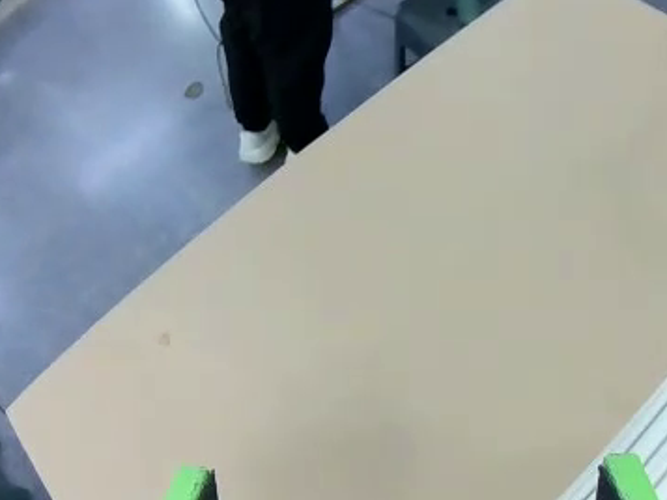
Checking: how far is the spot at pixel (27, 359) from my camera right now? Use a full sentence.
The spot at pixel (27, 359) lies at roughly 205.8 cm from the camera.

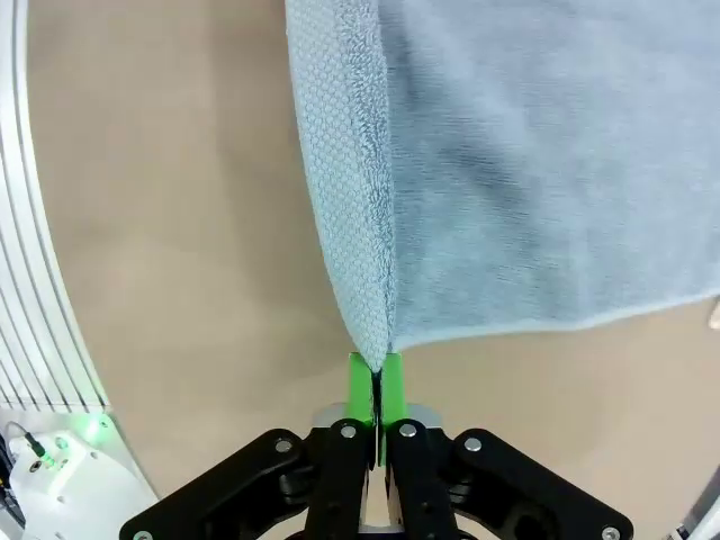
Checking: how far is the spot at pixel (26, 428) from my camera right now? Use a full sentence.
The spot at pixel (26, 428) lies at roughly 37.0 cm from the camera.

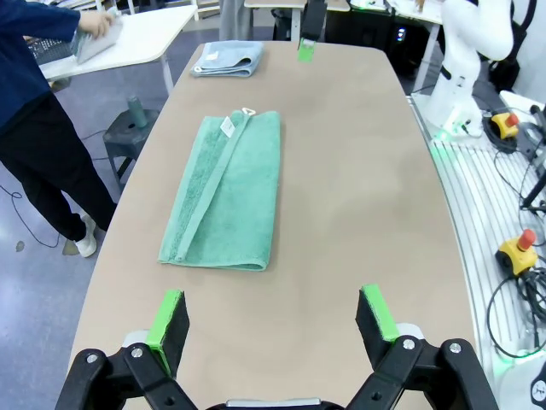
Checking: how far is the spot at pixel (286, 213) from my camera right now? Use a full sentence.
The spot at pixel (286, 213) lies at roughly 50.2 cm from the camera.

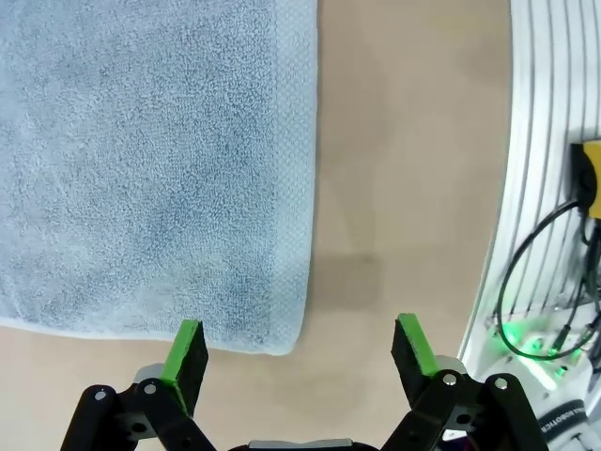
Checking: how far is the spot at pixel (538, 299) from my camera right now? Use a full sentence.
The spot at pixel (538, 299) lies at roughly 35.3 cm from the camera.

